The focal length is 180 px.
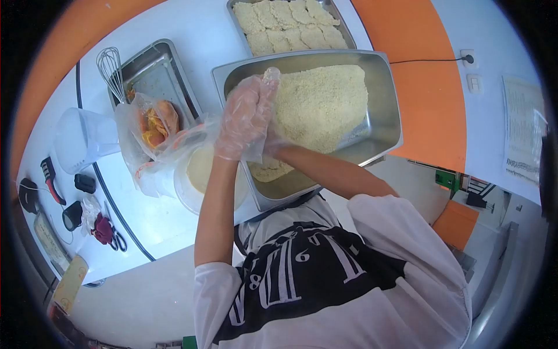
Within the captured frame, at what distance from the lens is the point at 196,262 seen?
0.912 ft

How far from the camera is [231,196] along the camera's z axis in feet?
0.988

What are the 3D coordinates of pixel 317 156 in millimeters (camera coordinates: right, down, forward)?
(68, -40, 342)

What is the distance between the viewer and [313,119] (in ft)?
1.537

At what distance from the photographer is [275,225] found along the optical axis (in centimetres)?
48.3

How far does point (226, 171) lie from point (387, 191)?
11.03 inches

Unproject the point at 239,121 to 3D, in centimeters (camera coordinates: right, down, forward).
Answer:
(-7.0, -8.9, 27.3)

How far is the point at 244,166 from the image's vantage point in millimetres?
354

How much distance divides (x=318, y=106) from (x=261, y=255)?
406mm

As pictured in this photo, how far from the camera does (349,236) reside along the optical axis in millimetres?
312

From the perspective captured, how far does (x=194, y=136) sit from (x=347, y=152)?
462 mm

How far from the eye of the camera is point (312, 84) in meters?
0.462

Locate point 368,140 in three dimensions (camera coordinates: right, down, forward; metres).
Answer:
(0.335, -0.140, 0.629)

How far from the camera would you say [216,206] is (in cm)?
28.2

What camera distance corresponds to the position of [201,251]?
27.7cm

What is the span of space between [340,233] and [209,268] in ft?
0.867
